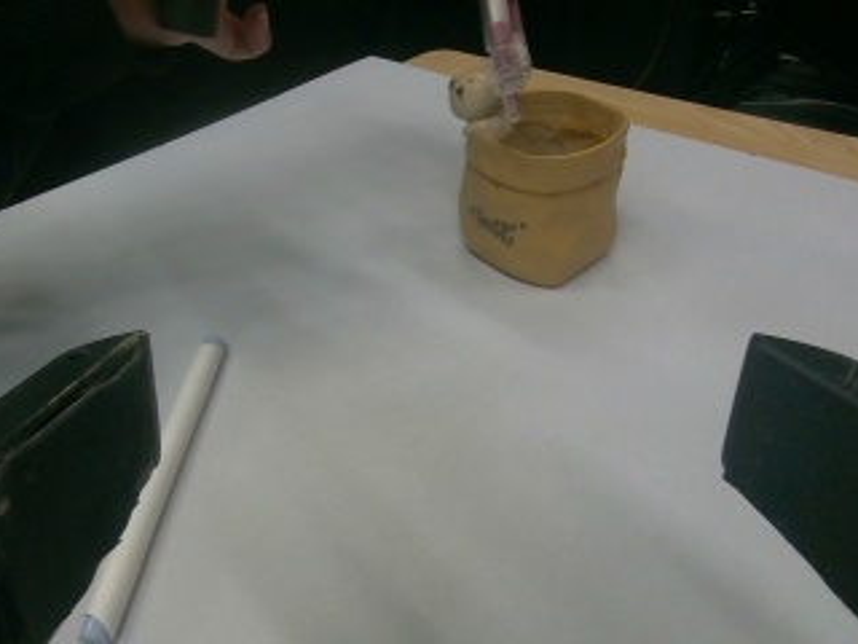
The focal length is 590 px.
how wide would u say the pot at (542, 202) is
1. 7 cm 2. 15 cm
1.
What distance separates the pot at (542, 202) from the camera?
1. 59 cm 2. 27 cm
2.
